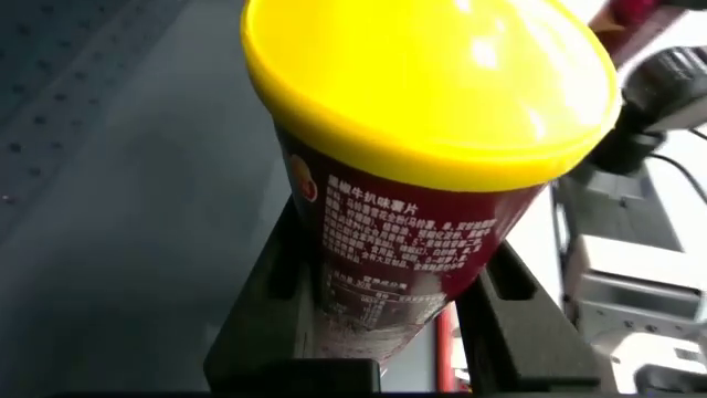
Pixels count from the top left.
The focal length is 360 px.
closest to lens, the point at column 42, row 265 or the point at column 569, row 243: The point at column 42, row 265.
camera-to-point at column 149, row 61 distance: 35.9 centimetres.
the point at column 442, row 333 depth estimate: 25.0 centimetres.
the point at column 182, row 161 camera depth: 29.5 centimetres.
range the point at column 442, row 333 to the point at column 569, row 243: 32.6 centimetres.
